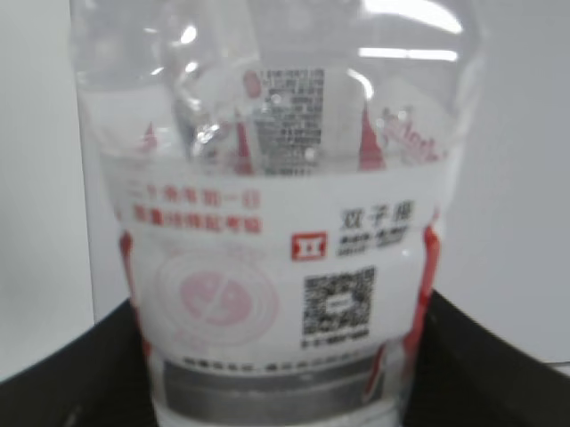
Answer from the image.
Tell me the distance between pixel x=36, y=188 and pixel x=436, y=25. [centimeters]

30.2 cm

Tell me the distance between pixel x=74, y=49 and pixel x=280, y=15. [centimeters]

17.1 cm

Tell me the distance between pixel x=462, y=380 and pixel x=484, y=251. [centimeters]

25.6 cm

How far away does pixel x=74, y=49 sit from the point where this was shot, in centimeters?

35.4 cm

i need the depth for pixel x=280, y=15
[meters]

0.317 m

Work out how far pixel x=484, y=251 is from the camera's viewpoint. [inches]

11.8 in

